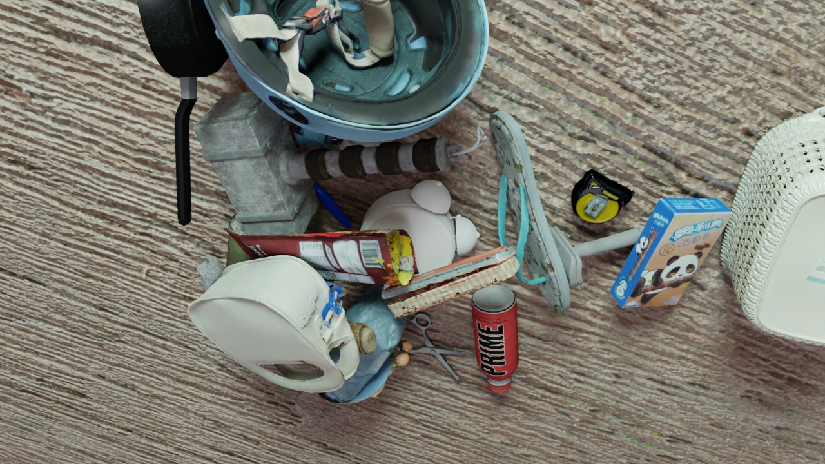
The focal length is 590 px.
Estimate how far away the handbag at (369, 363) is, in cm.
87.0
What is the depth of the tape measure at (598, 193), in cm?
71.7
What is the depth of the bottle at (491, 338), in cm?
85.9
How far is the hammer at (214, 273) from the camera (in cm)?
83.2
